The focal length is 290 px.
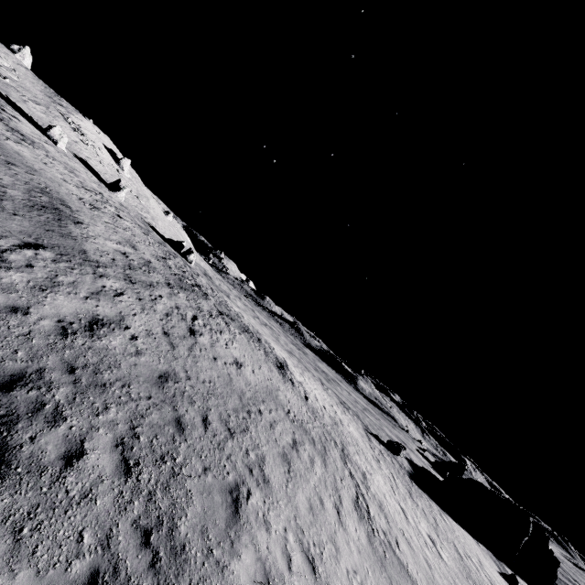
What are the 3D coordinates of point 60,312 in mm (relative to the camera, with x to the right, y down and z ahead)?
(-6627, 583, 8361)

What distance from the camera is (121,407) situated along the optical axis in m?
7.25

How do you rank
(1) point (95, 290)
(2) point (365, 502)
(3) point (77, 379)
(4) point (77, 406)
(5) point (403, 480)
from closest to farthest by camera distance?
1. (4) point (77, 406)
2. (3) point (77, 379)
3. (1) point (95, 290)
4. (2) point (365, 502)
5. (5) point (403, 480)

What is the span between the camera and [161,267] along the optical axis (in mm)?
20432

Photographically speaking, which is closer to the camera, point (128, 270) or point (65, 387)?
point (65, 387)

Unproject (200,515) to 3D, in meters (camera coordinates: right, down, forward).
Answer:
(-2.04, 4.96, 6.50)

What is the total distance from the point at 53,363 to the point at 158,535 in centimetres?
445

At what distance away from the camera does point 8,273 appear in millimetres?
8021

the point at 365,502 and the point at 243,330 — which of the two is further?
the point at 243,330

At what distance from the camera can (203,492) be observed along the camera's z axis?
706 centimetres

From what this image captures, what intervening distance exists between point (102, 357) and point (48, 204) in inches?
385

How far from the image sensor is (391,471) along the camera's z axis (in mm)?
25624

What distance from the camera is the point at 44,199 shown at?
1356 cm

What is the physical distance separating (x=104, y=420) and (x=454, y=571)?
23782mm

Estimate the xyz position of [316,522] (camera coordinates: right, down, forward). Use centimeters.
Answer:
(80, 776, 989)

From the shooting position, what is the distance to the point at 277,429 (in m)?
13.0

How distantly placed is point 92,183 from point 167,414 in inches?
1357

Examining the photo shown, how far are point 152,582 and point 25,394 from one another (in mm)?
4205

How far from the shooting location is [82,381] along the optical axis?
7.06m

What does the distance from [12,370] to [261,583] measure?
6.94 meters

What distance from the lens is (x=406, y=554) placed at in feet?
46.7

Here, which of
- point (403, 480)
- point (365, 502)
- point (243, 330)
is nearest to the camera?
point (365, 502)

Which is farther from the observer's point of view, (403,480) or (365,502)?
(403,480)
